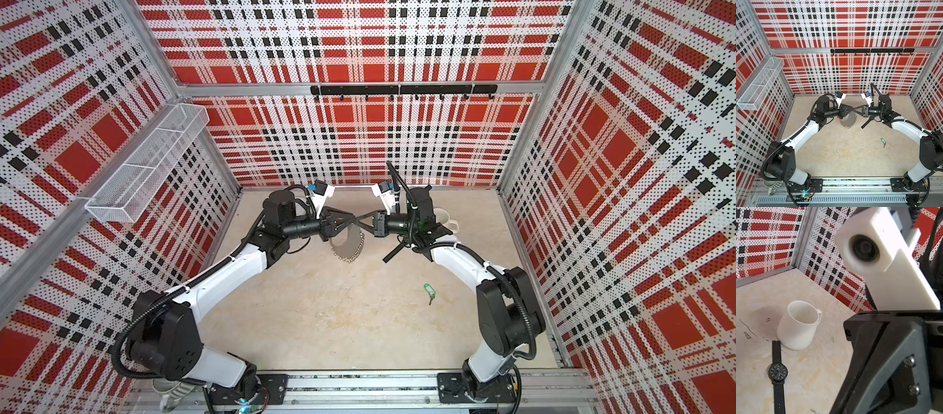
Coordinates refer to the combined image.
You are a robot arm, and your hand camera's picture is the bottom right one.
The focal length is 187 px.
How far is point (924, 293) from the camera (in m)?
0.132
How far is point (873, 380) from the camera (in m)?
0.109
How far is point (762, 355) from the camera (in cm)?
42.7
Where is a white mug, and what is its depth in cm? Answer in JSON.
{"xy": [798, 325], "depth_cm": 42.6}
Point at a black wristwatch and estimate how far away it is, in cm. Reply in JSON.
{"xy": [778, 371], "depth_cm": 40.8}
